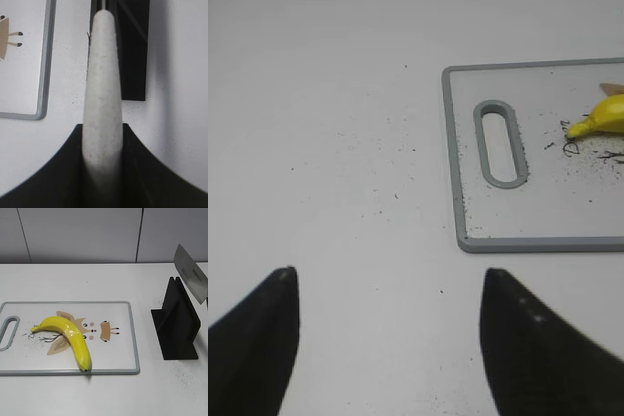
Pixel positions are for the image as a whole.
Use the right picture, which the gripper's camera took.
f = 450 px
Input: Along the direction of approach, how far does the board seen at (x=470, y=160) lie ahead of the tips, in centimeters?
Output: 29.7 cm
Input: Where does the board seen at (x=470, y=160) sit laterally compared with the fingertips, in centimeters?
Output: 7.9 cm to the right
